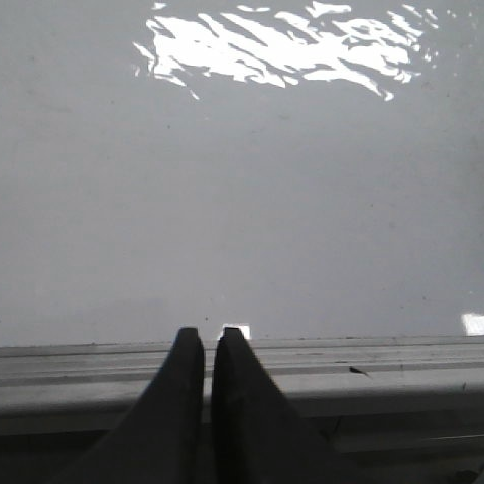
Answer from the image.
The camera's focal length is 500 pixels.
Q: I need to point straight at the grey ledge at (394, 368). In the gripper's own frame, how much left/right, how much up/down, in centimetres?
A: 7.0 cm right, 4.6 cm down.
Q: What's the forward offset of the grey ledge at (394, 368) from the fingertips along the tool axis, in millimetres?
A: 59 mm.
